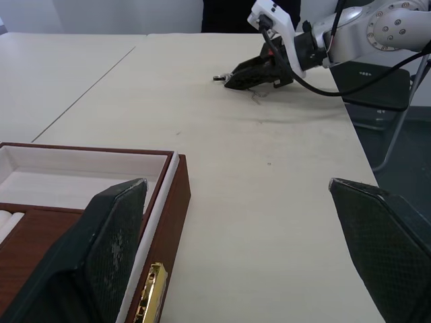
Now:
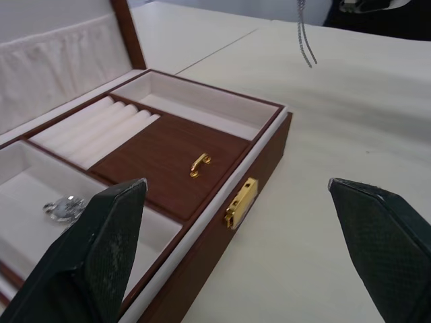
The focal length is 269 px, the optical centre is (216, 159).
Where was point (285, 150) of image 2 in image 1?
[192, 188]
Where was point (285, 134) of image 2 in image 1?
[186, 177]
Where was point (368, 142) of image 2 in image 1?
[268, 152]
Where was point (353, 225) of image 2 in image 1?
on the gripper
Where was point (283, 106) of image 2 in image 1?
[172, 152]
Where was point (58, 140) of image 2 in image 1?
out of view
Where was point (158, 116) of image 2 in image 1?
[21, 215]
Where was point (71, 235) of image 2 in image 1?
on the gripper
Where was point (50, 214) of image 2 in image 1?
out of view
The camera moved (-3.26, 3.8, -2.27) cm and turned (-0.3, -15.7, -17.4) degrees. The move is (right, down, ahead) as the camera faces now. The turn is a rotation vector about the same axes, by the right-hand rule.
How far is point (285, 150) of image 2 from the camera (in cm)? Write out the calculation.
Same point in image 1: (192, 188)
Lens distortion: small
Without the rotation = (192, 188) rotated by (0.3, 15.7, 17.4) degrees = (258, 189)
Parallax in y = 189 - 150 = 39 px
Pixels from centre = 189 - 159 = 30 px
Depth = (focal length * move down - pixels from centre * move ahead) / parallax = (269 * 3.8 - 30 * (-2.27)) / 39 = (1022.2 - (-68.1)) / 39 = 1090.3 / 39 = 28.0 cm
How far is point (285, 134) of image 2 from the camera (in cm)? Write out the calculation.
Same point in image 1: (186, 177)
Lens distortion: small
Without the rotation = (186, 177) rotated by (0.3, 15.7, 17.4) degrees = (255, 177)
Parallax in y = 177 - 134 = 43 px
Pixels from centre = 177 - 159 = 18 px
Depth = (focal length * move down - pixels from centre * move ahead) / parallax = (269 * 3.8 - 18 * (-2.27)) / 43 = (1022.2 - (-40.86)) / 43 = 1063.06 / 43 = 24.7 cm
